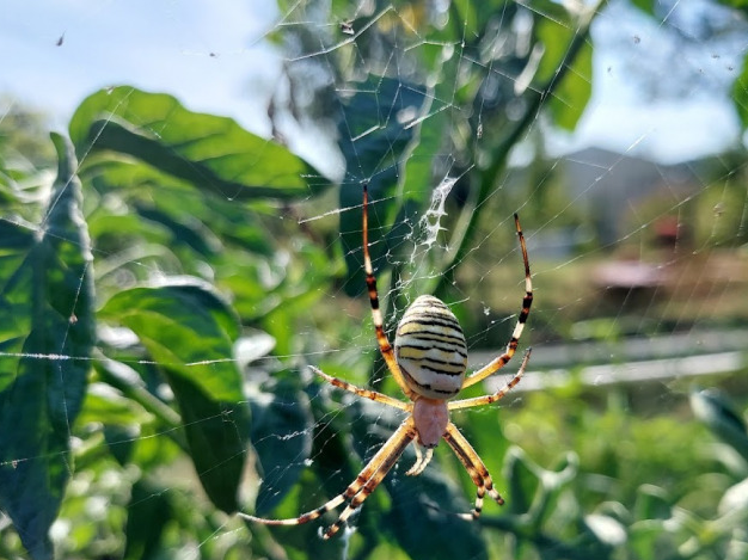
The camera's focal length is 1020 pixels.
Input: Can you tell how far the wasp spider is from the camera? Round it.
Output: Around 5 inches.
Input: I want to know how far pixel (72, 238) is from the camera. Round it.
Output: Around 3 inches.
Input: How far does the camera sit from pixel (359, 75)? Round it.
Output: Around 3 inches.
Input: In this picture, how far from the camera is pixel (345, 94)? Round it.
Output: Around 3 inches.
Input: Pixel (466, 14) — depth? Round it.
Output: Around 4 inches.
